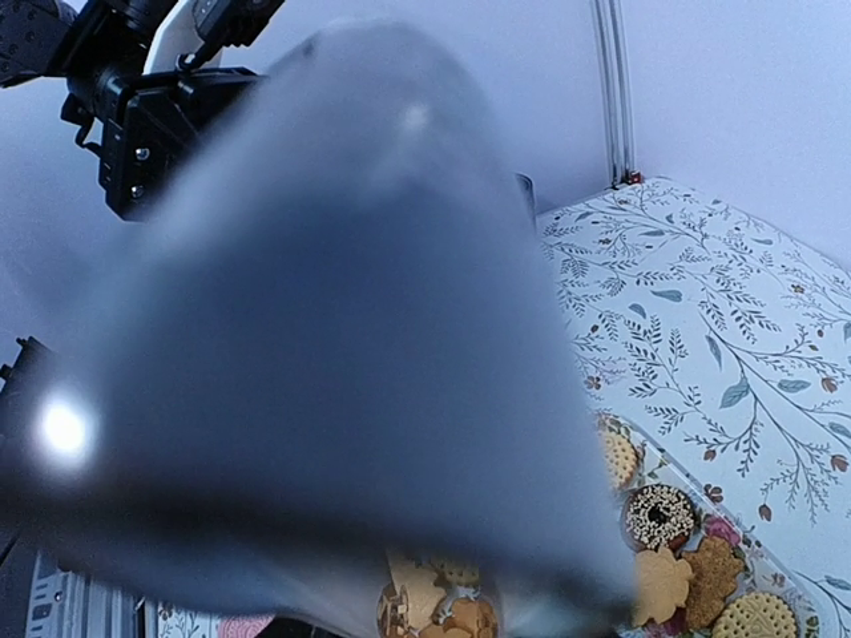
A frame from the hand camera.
If a spotlight crossed the photo starting at the left edge, would it light the dotted round cookie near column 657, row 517 after or before lighting the centre?

after

Would the floral tray near column 763, row 574 have to move leftward in the picture to reach its centre?

yes

If the robot kept only the left half of the image, would the dotted round cookie still be visible?

no

